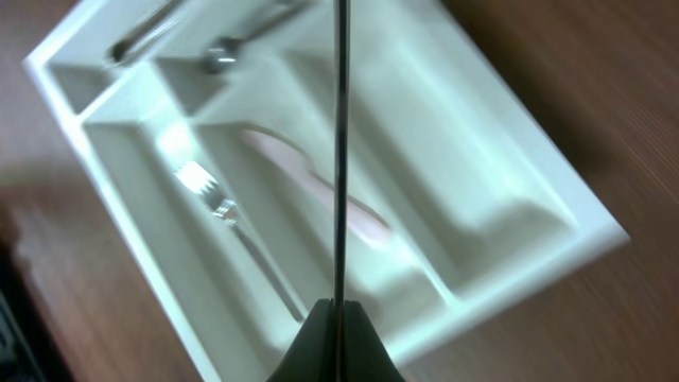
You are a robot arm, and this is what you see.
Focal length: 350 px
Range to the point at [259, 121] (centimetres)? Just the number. 34.2
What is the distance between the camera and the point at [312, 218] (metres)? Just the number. 0.325
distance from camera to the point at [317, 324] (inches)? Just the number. 3.0
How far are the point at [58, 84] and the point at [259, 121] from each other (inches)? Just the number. 8.1
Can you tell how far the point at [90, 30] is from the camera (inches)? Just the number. 13.6
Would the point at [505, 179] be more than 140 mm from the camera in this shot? Yes.
